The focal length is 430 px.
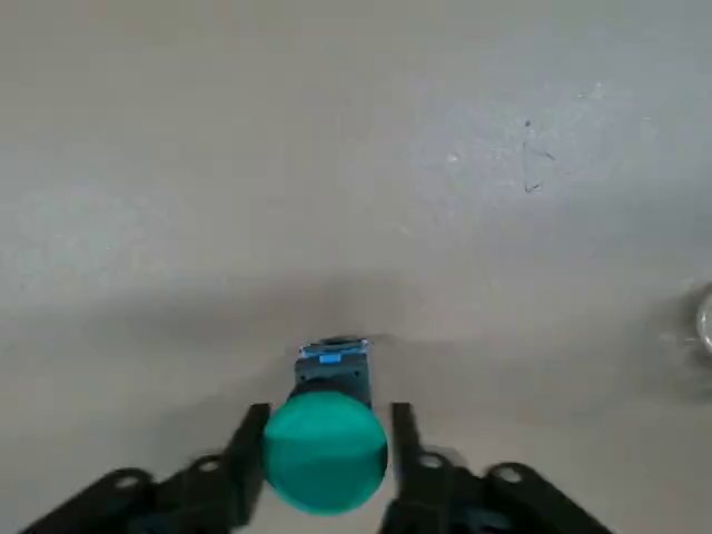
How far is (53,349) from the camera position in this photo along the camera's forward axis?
20.5 cm

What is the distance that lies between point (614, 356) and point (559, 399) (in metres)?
0.032

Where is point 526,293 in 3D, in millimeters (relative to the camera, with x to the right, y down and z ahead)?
(77, 11, 197)

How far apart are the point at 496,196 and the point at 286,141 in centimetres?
9.8

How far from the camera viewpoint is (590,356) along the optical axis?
0.198m

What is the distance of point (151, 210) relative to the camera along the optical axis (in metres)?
0.199

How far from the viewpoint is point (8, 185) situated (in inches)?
7.86

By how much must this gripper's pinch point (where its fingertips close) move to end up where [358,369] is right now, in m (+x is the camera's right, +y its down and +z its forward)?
(0.009, -0.016, 0.008)

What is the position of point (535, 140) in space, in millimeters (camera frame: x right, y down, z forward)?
(80, -57, 191)

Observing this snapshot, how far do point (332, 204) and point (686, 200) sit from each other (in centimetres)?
15.9

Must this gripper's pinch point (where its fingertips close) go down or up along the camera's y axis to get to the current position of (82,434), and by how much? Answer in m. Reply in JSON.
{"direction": "down", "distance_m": 0.026}

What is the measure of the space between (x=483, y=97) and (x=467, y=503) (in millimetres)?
163

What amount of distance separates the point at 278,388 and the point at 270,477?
0.252ft

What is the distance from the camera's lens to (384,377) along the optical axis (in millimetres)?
201

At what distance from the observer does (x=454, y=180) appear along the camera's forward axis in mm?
194

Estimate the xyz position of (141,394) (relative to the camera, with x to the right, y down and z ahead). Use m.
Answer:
(-0.103, 0.060, 0.205)

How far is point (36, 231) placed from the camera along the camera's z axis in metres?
0.201

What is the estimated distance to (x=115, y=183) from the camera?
0.650ft

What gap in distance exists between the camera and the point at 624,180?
0.629ft

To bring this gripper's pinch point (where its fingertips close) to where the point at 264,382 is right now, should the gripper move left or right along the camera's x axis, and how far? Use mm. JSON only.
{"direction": "left", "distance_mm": 35}

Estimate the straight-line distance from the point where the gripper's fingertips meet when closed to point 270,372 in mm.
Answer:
57

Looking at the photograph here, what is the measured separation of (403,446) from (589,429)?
13.0 centimetres
